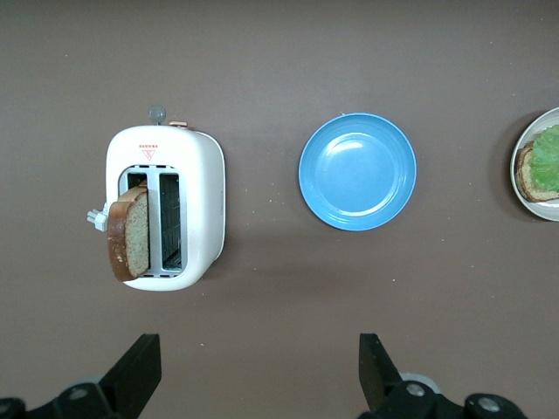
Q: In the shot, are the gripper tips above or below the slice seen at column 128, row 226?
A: Below
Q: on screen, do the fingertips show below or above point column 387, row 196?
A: Below
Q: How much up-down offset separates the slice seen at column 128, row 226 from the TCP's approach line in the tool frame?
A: Up by 0.028 metres
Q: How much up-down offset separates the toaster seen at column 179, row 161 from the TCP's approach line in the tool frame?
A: Up by 0.104 metres
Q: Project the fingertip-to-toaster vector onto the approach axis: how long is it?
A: 0.276 metres
